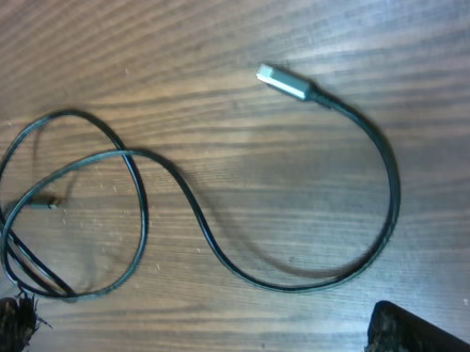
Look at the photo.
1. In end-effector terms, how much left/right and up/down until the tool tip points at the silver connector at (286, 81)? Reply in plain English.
Translate 4.3 cm right and 4.8 cm up.
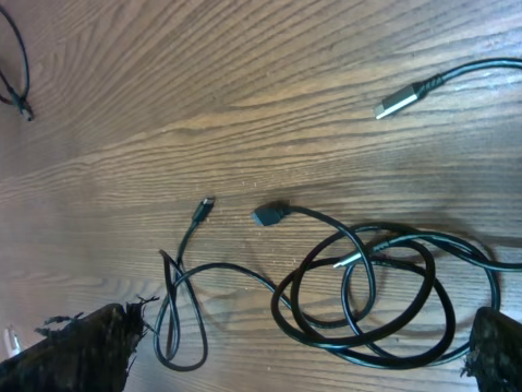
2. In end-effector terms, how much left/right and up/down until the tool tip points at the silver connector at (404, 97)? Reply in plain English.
Translate 5.7 cm right and 3.6 cm up.
